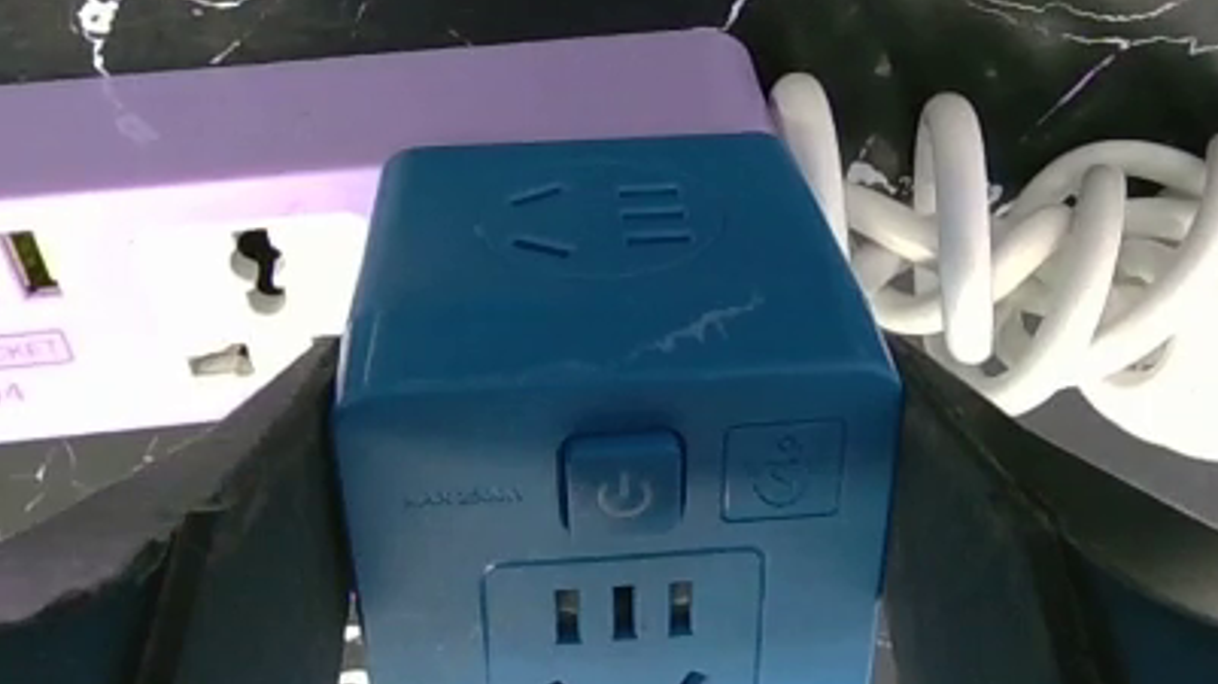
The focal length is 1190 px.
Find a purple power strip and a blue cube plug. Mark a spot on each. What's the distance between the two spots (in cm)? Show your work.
Purple power strip: at (44, 266), depth ~ 17.6 cm
Blue cube plug: at (605, 372), depth ~ 11.8 cm
Gap in the image plane ~ 8.5 cm
Depth gap = 17.6 - 11.8 = 5.8 cm
Total distance = sqrt(gap in the image plane**2 + depth gap**2) = sqrt(8.5**2 + 5.8**2) = 10.3 cm
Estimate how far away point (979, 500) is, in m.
0.096
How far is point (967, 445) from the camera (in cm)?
10.3
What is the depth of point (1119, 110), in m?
0.219
